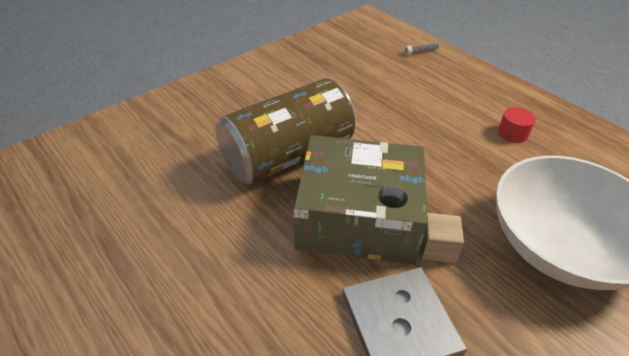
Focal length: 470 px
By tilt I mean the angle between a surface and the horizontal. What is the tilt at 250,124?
around 17 deg

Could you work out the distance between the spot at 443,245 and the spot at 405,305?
around 0.059 m

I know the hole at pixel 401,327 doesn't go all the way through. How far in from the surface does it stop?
around 0.005 m

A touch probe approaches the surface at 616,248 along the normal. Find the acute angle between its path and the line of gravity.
around 34 deg

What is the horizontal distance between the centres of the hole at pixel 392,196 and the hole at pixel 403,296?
around 0.062 m

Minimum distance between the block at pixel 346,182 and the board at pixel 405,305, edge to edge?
around 0.009 m

